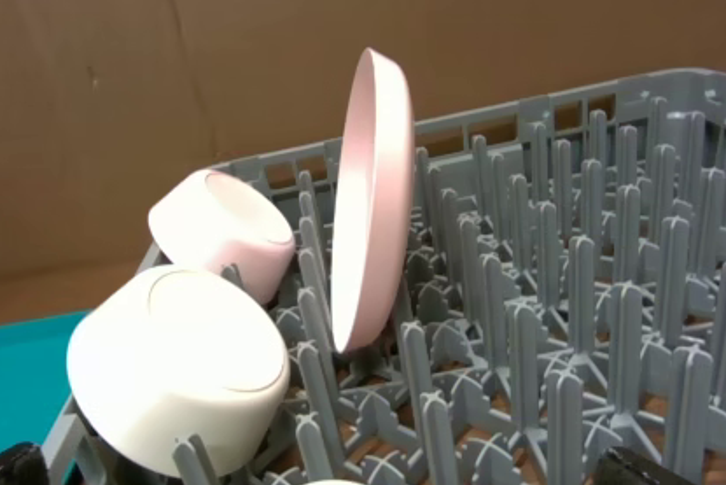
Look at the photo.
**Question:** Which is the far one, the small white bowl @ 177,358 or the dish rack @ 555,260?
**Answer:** the dish rack

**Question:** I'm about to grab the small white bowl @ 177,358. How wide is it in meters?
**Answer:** 0.106 meters

